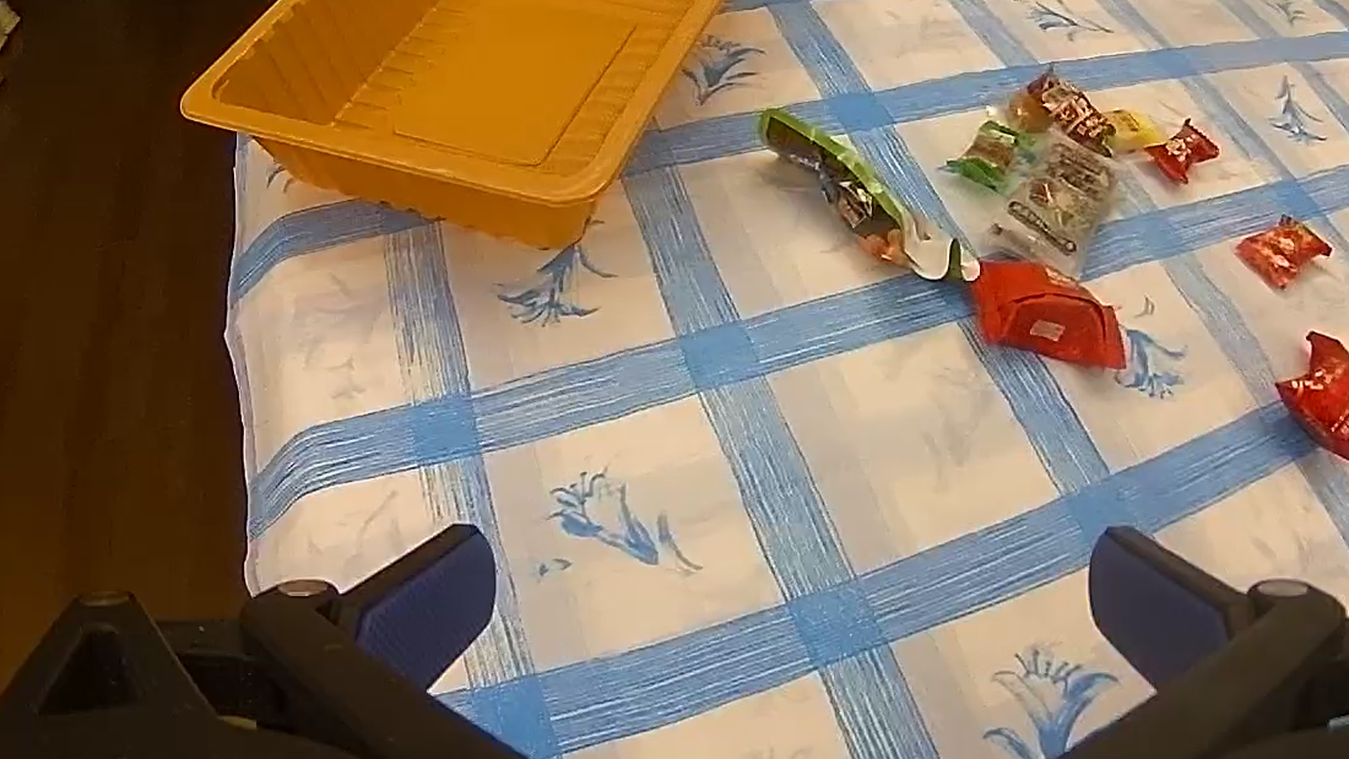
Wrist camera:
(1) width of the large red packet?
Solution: The large red packet measures 34 mm across.
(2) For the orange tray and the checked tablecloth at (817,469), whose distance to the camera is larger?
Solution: Of the pair the orange tray and the checked tablecloth, the one farther out is the orange tray.
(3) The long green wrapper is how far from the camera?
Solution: Seen from the camera, the long green wrapper lies at a depth of 390 mm.
